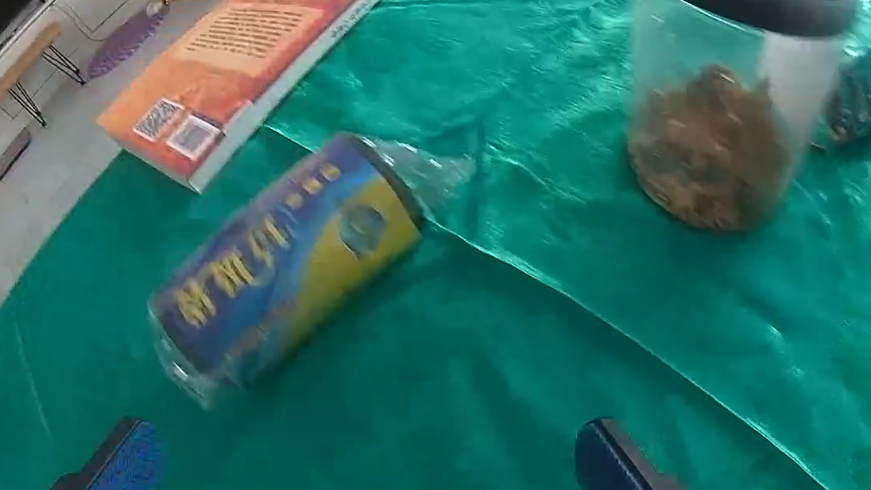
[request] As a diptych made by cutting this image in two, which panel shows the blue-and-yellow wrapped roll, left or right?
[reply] left
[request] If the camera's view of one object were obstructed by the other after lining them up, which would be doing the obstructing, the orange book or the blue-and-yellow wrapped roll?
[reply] the blue-and-yellow wrapped roll
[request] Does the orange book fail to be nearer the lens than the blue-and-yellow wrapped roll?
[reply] yes
